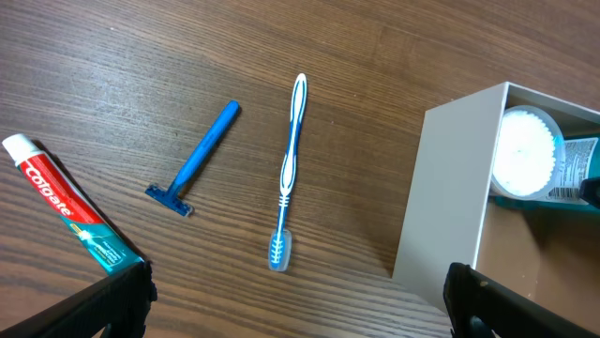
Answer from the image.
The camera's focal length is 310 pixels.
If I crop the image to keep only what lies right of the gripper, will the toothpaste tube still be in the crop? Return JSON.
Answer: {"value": "no"}
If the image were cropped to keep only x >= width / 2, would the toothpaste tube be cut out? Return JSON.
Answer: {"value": "yes"}
